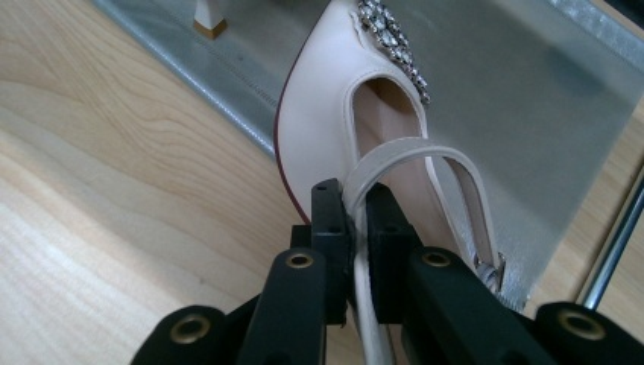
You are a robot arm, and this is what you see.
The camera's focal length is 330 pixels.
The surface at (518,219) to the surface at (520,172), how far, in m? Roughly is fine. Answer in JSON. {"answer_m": 0.03}
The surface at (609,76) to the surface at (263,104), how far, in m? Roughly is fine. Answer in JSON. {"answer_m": 0.26}
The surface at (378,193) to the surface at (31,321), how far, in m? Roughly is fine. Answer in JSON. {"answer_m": 0.17}
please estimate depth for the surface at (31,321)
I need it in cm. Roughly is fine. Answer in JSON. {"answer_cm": 15}
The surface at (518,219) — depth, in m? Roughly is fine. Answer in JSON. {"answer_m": 0.21}
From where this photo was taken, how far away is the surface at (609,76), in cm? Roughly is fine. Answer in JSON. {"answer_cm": 25}
